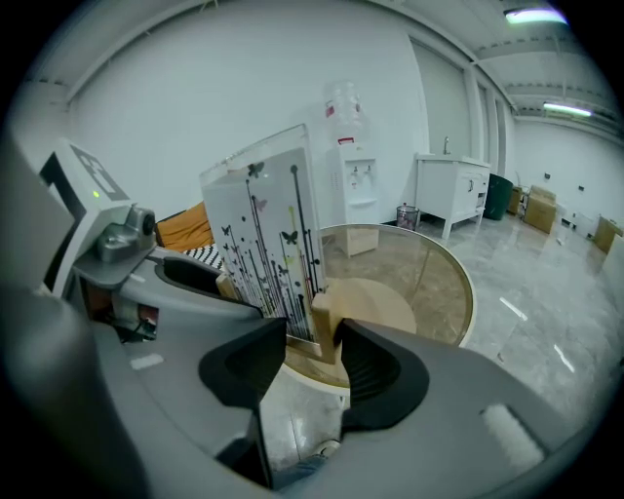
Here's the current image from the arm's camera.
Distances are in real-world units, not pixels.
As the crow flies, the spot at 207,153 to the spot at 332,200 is 103.7 centimetres.
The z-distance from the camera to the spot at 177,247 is 85.0 centimetres.
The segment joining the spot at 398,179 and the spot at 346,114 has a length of 80.4 centimetres.
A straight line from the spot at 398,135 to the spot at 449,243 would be 108.6 centimetres long.
